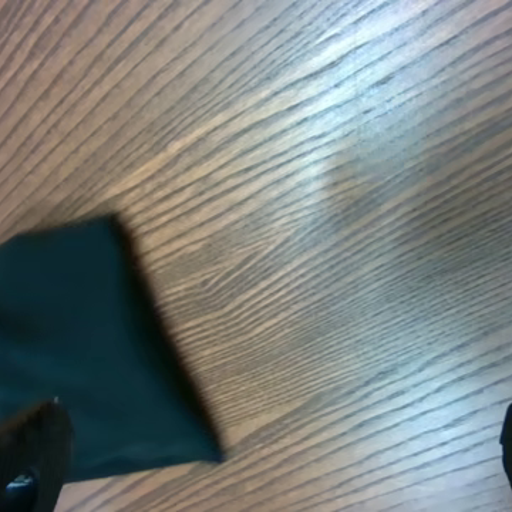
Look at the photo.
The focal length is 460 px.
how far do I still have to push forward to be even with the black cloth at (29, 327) About 180 millimetres
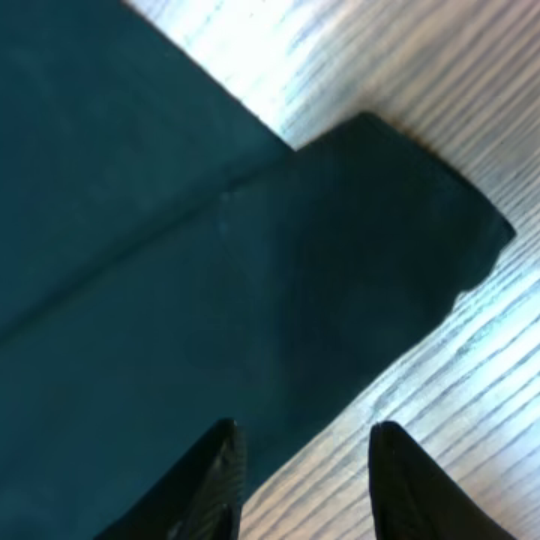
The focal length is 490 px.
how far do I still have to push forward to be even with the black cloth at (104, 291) About 113 millimetres
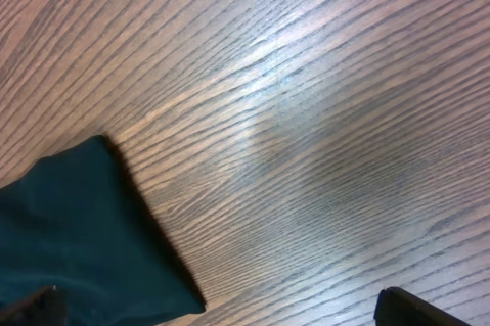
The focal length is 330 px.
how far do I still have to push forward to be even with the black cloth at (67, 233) About 169 millimetres
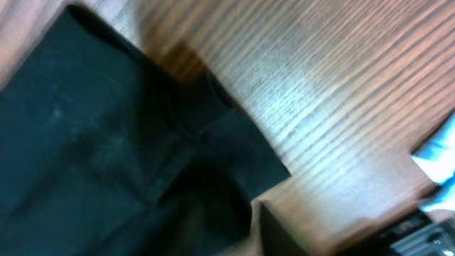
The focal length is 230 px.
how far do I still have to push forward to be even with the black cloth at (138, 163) About 61 millimetres
